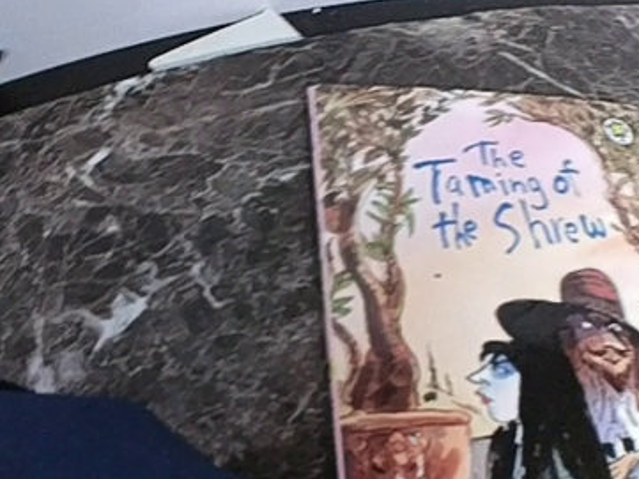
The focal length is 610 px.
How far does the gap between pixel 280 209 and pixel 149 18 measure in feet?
0.34

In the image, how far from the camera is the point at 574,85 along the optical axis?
0.795ft

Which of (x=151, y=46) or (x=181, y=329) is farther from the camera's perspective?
(x=151, y=46)

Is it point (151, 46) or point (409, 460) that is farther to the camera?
point (151, 46)

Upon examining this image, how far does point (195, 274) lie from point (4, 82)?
12.3cm

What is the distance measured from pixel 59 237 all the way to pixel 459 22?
0.603ft

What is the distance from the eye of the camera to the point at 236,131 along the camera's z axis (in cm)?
20.1

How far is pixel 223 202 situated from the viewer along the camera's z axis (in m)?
0.19

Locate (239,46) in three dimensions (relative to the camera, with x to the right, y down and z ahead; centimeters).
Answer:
(-3.3, -7.9, 24.0)

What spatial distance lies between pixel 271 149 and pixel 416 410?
0.10 metres

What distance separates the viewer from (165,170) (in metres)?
0.19

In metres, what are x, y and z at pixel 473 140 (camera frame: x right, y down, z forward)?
(0.053, -0.035, 0.204)

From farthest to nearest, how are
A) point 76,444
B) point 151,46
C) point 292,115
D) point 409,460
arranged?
point 151,46 → point 292,115 → point 409,460 → point 76,444

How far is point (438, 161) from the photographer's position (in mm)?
199

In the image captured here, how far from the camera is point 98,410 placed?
0.08 m

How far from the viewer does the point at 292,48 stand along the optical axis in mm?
225

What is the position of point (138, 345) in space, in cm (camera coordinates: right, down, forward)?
(-5.0, 2.8, 16.0)

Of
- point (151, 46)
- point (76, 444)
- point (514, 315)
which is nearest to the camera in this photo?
point (76, 444)

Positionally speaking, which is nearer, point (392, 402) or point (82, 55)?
point (392, 402)

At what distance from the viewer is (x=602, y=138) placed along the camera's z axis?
8.27 inches

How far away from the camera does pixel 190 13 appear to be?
0.23 m

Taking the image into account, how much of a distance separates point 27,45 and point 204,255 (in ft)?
0.38
